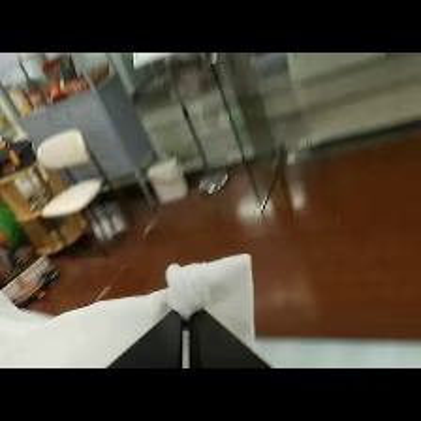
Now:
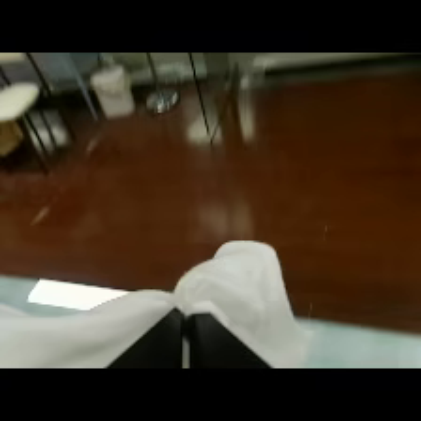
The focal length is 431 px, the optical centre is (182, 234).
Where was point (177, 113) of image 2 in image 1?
[228, 191]
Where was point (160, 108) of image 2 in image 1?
[212, 189]
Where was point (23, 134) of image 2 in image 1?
[86, 224]
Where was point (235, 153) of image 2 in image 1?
[288, 221]
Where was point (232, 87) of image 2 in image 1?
[279, 163]
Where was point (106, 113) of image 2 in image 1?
[161, 199]
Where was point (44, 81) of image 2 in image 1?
[105, 178]
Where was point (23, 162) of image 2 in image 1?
[86, 249]
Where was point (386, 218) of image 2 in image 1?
out of view
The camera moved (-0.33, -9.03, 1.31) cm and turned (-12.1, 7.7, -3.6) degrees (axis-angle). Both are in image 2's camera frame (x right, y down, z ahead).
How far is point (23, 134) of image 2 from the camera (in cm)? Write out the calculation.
Match in image 1: (86, 224)
Lens distortion: small
Without the rotation = (86, 224) rotated by (12.1, -7.7, 3.6) degrees = (23, 120)
Shift in y = 120 - 134 = -14 px
Pixels from centre = 120 - 234 = -114 px
Depth = (focal length * move down - pixels from centre * move ahead) / shift = (431 * (-9.03) - (-114) * 1.31) / (-14) = (-3891.93 - (-149.34)) / (-14) = -3742.59 / (-14) = 267.3 cm
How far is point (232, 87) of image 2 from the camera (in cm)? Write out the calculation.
Match in image 1: (279, 163)
Lens distortion: small
Without the rotation = (279, 163) rotated by (12.1, -7.7, 3.6) degrees = (231, 72)
Shift in y = 72 - 87 = -15 px
Pixels from centre = 72 - 234 = -162 px
Depth = (focal length * move down - pixels from centre * move ahead) / shift = (431 * (-9.03) - (-162) * 1.31) / (-15) = (-3891.93 - (-212.22)) / (-15) = -3679.71 / (-15) = 245.3 cm
